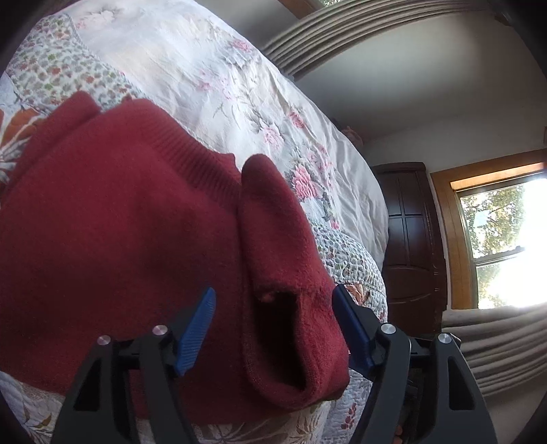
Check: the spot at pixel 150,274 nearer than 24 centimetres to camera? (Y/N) Y
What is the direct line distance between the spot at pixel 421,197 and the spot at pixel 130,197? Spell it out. one hundred fifty-four centimetres
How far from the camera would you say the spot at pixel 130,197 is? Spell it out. thirteen centimetres
